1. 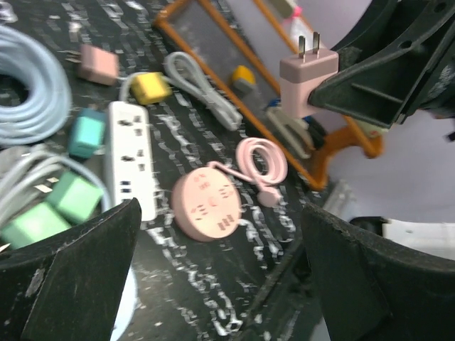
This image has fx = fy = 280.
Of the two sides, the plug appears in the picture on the right.
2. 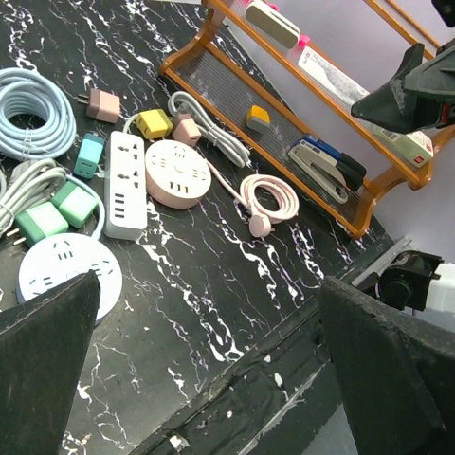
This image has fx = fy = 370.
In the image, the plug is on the left.
